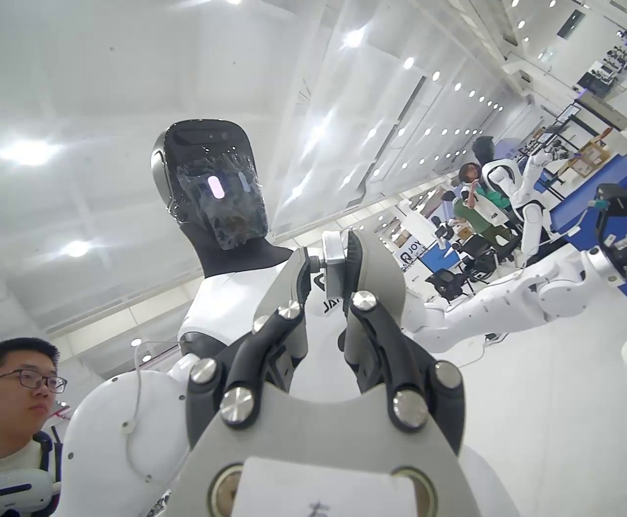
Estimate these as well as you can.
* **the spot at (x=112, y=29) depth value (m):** 2.21
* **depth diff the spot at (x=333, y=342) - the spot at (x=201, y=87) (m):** -2.78
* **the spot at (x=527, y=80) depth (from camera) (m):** 6.49
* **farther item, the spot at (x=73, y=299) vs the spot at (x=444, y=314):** spot at (x=73, y=299)
